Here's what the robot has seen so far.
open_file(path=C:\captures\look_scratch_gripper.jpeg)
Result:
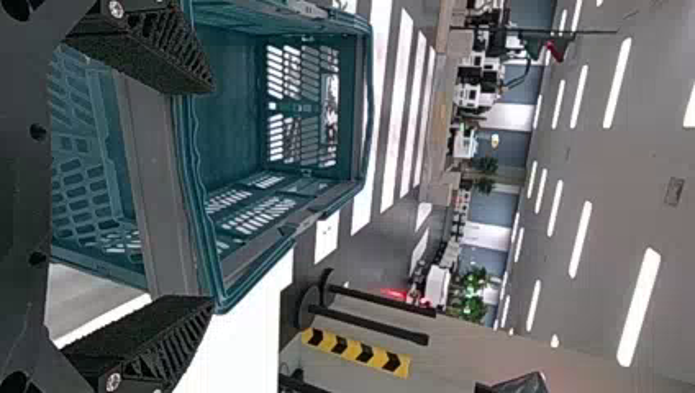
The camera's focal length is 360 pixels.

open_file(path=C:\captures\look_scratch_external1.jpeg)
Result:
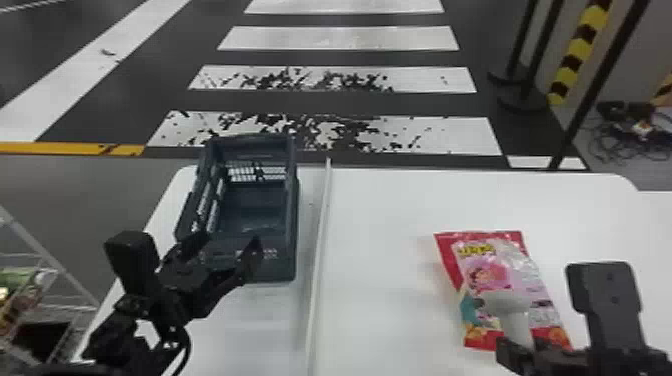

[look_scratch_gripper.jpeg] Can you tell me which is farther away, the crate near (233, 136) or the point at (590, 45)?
The point at (590, 45).

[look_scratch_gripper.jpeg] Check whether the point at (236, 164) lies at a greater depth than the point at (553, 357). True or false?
False.

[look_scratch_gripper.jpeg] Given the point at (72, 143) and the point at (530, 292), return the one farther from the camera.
The point at (530, 292).

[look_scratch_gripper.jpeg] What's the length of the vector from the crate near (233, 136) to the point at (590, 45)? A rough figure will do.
About 8.6 metres.

